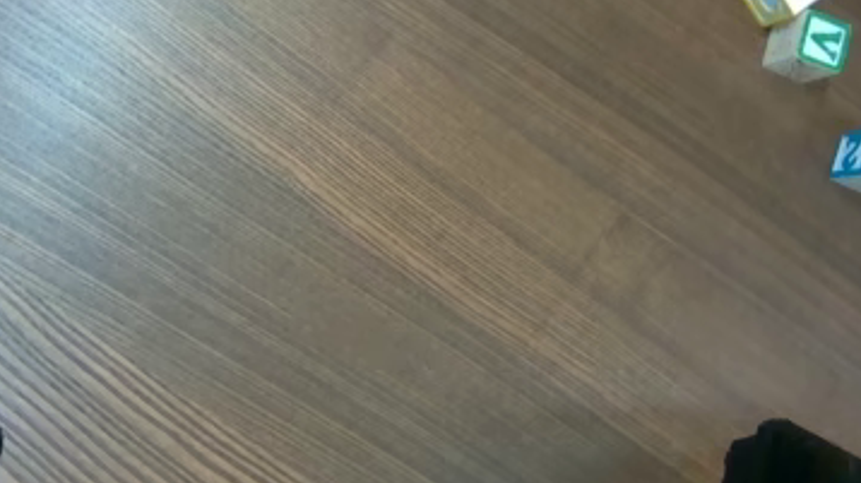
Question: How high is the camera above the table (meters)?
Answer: The camera is 0.422 meters above the table.

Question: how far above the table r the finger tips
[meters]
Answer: To bring its tips level with the table, the hand must descend 0.325 meters.

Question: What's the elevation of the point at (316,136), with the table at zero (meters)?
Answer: Measured up from the table, the point at (316,136) is at 0.000 meters.

